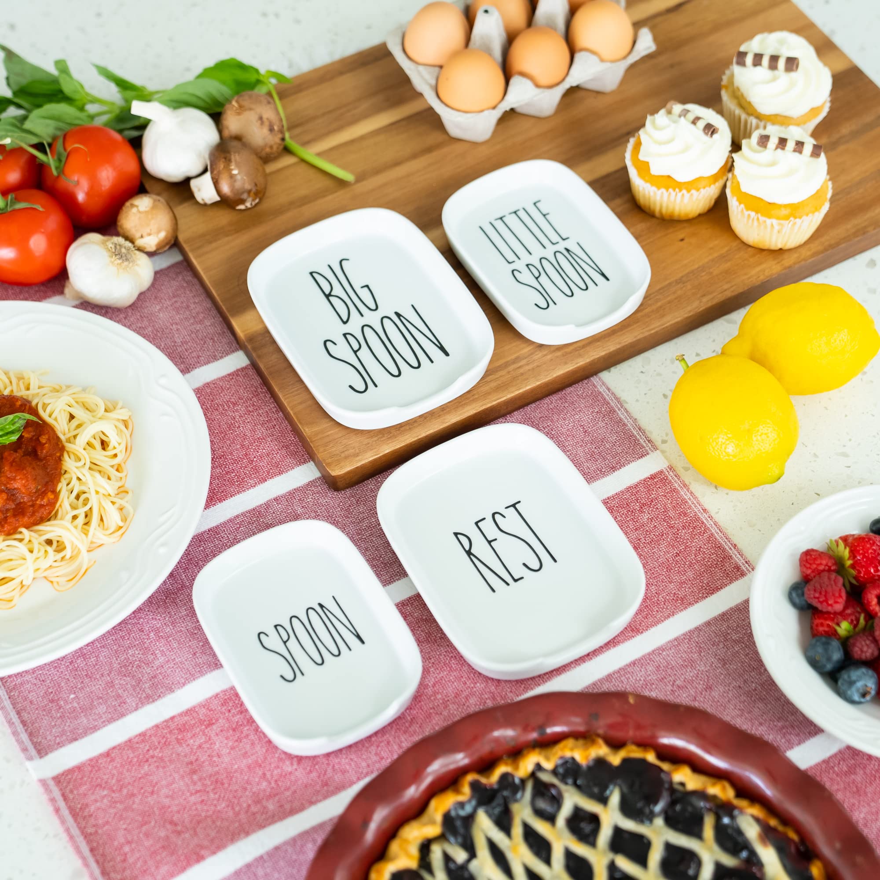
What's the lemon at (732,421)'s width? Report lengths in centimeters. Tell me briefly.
I'd say 6.6 cm.
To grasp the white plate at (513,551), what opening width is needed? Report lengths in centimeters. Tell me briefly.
11.2 cm, roughly.
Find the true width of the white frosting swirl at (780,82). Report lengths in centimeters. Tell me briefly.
Somewhere near 6.1 cm.
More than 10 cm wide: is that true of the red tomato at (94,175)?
Nope
